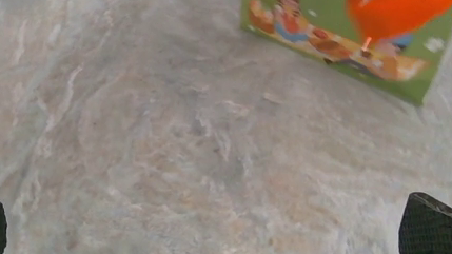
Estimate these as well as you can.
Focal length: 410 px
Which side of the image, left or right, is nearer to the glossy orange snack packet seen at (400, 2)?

Right

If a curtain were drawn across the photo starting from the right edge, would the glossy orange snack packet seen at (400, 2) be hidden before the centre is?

Yes

